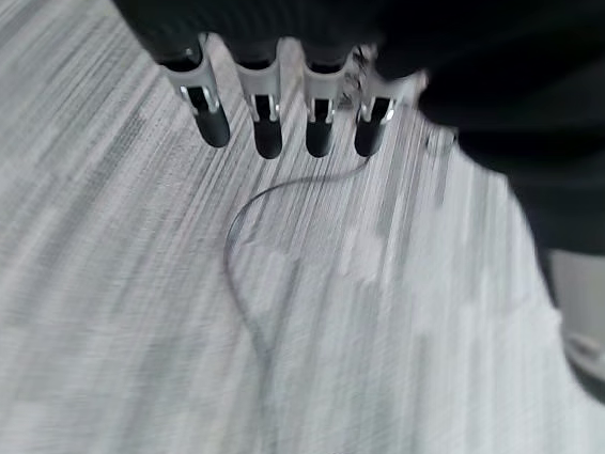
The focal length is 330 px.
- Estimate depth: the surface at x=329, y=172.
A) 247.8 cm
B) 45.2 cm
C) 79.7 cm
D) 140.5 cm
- C)
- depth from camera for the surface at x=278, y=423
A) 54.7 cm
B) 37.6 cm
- A)
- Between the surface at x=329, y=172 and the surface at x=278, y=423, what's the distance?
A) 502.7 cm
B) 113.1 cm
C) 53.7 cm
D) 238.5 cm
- C)
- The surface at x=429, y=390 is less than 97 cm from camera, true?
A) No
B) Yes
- B)
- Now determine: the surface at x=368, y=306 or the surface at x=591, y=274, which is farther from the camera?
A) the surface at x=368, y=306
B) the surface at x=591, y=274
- A)
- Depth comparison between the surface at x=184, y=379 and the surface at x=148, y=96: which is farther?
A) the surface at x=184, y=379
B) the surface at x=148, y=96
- B)
